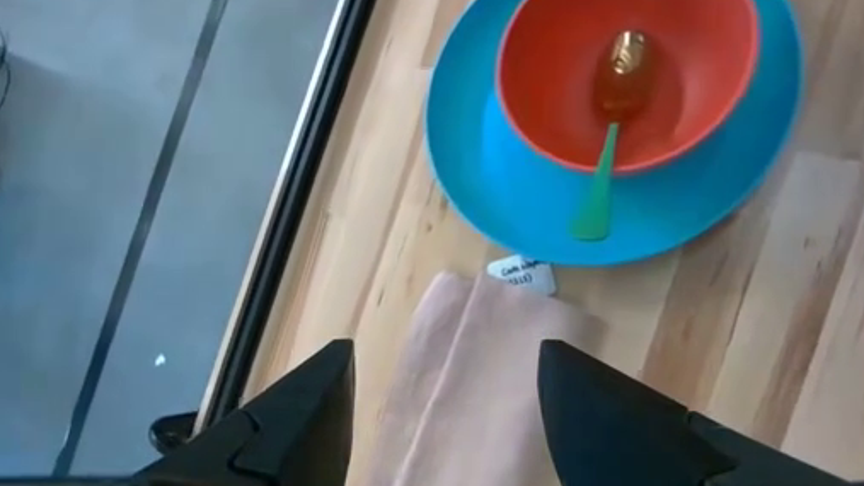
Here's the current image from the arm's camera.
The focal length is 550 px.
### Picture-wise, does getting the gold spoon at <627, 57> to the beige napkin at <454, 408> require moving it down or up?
down

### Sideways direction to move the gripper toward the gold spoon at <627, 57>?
right

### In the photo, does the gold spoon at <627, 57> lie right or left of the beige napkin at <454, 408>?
right

